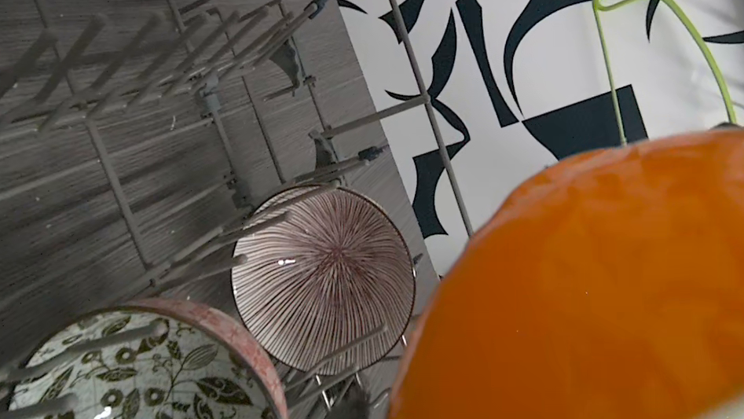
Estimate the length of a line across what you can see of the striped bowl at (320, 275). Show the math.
Actual span ≈ 11.6 cm
Edge pixels: (264, 203), (384, 356)
Span in the image = sqrt((384 - 264)^2 + (356 - 203)^2) = 194 px
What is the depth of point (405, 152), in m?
0.735
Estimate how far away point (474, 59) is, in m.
0.675
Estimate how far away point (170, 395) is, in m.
0.259
